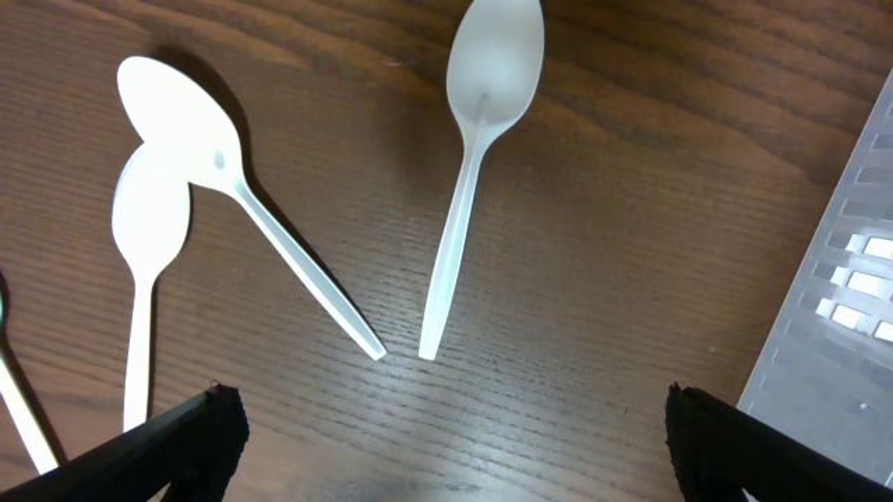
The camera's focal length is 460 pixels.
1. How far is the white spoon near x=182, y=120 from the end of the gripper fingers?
approximately 17.8 cm
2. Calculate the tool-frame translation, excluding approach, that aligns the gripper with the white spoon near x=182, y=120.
left: 11.6 cm and up: 3.8 cm
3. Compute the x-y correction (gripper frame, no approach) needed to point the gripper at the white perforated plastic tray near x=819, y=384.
right: 14.5 cm and down: 5.1 cm
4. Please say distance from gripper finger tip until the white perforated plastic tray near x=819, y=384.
approximately 16.7 cm
